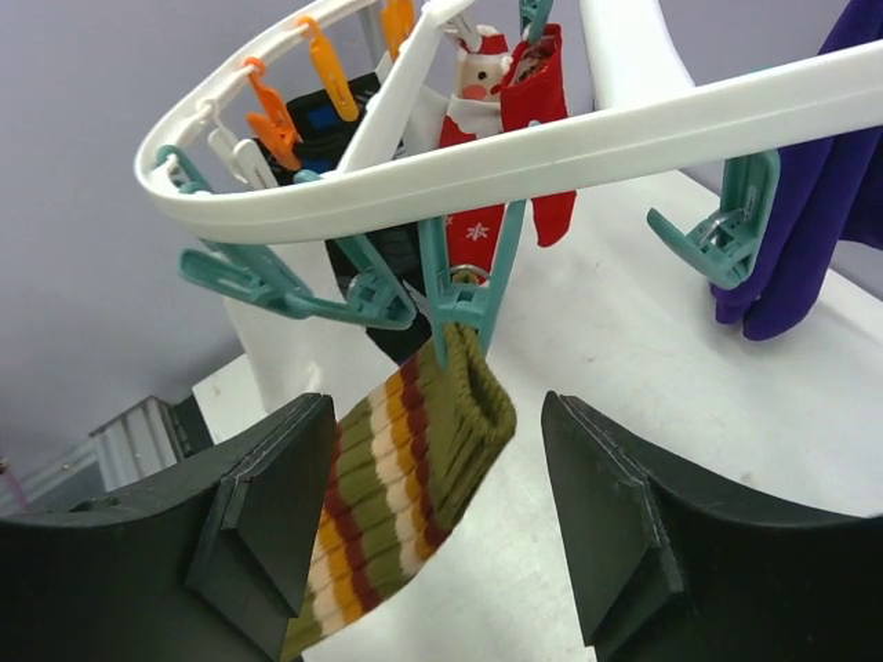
Suppose the image is a map with north at the bottom. Is the orange clip near (273, 127) north of the teal clip near (722, 247)?
(A) no (B) yes
=> A
Where should a robot be, left or right of the teal clip near (722, 247), to push it away from the side edge of the picture it's nearest?
(A) right (B) left
=> A
Would packing the orange clip near (273, 127) away shrink the tally of items right of the gripper in the camera's view?
(A) no (B) yes
=> A
To give the orange clip near (273, 127) more sideways clearance from the teal clip near (722, 247), which way should the orange clip near (273, 127) be slid in the image, right or left?
(A) left (B) right
=> A
